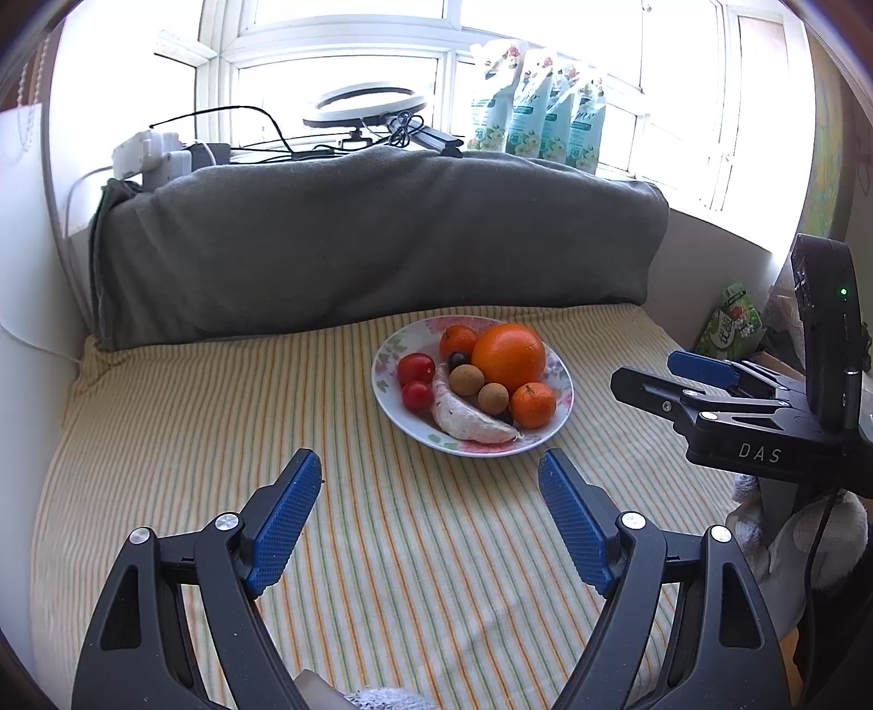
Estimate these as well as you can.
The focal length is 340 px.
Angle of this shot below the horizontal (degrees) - 38°
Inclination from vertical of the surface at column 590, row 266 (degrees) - 6°
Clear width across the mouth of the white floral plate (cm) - 16.4 cm
